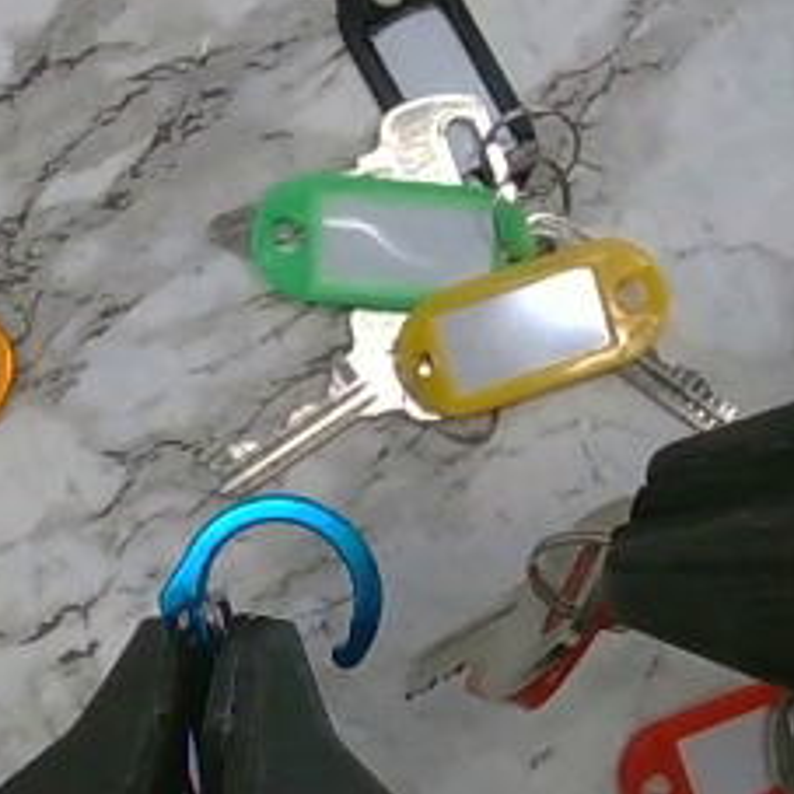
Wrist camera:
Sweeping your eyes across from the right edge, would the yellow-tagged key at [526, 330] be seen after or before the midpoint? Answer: before
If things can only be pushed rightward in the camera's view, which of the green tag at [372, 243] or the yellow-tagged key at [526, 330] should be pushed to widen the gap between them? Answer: the yellow-tagged key
